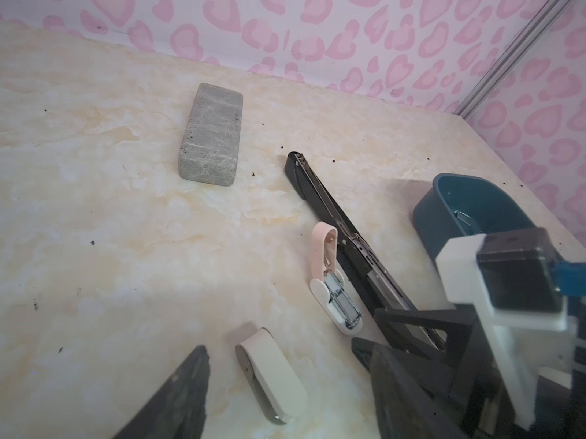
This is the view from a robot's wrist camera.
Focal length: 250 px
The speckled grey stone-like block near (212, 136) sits 0.303 m from the camera.
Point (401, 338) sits 0.227 m from the camera.
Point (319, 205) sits 0.315 m from the camera.
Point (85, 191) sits 0.249 m from the camera.
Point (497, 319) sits 0.128 m from the camera.
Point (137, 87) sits 0.365 m from the camera.
